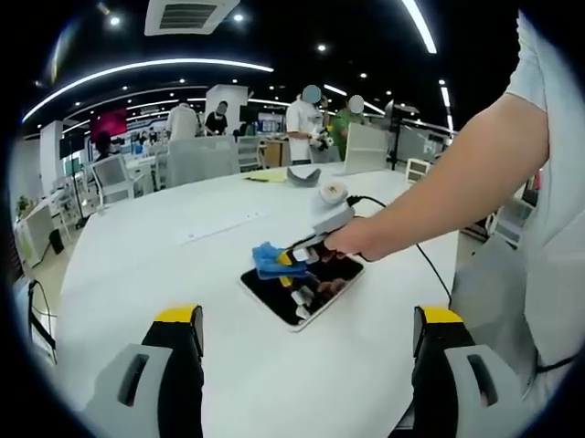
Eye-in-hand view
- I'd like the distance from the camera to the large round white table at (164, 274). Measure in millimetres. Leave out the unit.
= 338
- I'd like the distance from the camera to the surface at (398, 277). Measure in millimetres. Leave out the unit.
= 397
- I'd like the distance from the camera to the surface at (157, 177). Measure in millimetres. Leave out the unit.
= 2057
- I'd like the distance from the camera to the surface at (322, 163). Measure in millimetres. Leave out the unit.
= 1654
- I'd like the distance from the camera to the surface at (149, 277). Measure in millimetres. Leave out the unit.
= 316
